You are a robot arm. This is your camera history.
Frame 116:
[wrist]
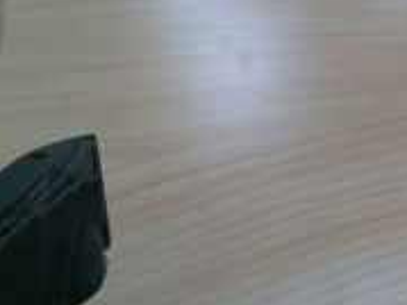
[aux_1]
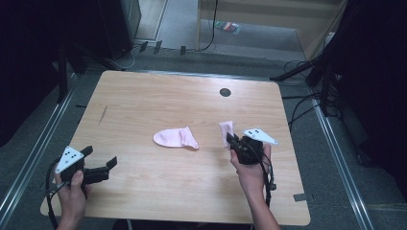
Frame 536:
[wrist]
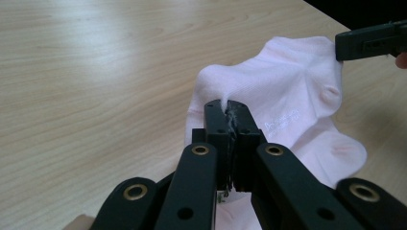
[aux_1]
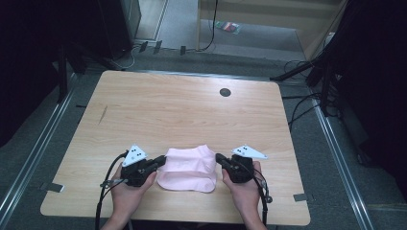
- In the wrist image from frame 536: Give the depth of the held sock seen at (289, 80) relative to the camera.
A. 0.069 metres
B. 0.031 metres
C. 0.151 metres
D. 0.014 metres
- C
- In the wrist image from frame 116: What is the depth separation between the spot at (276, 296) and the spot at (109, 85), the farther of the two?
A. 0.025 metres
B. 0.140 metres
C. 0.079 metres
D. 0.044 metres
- C
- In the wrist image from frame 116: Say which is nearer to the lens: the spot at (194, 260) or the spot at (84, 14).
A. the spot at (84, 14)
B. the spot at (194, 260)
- B
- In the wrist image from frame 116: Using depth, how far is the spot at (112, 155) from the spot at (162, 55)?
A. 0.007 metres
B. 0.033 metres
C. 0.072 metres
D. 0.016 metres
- C
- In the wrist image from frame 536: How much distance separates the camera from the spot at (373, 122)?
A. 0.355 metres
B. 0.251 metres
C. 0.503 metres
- B
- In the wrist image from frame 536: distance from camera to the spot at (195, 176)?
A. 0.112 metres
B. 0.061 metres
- B
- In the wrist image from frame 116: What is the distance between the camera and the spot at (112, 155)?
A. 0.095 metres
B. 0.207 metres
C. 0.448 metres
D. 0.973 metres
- B
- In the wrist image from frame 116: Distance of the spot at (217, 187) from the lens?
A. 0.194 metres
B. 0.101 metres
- A
